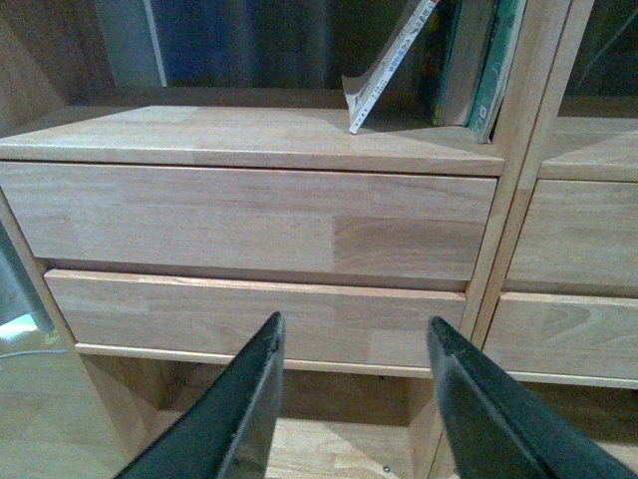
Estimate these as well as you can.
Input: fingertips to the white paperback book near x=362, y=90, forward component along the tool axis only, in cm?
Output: 42.1
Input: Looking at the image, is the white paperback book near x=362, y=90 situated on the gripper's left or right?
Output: right
